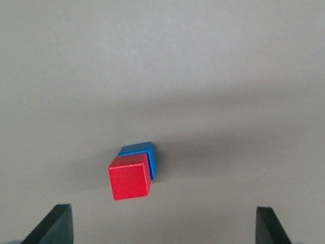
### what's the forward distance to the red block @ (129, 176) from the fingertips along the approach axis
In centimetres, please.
About 25.3 cm

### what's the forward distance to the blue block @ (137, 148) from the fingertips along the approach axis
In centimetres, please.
About 32.4 cm

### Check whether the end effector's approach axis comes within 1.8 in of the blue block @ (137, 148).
No

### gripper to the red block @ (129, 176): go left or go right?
Left

